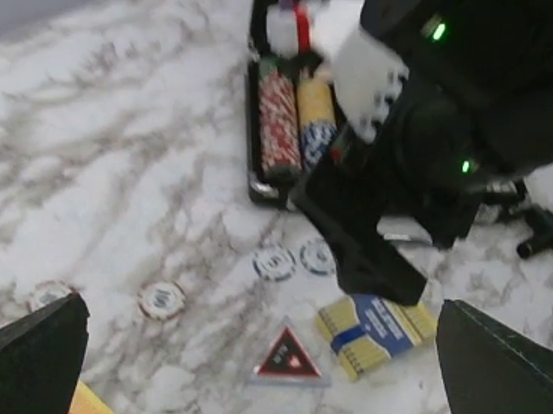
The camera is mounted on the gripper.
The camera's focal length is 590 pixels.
Query: What's the distance from my viewpoint to pixel column 484, row 372?
Result: 114 millimeters
Query: Estimate depth: pixel column 511, row 333.
Result: 115 millimeters
Query: How far does pixel column 216, row 76 lie from the point of view of this shot?
Result: 721 millimeters
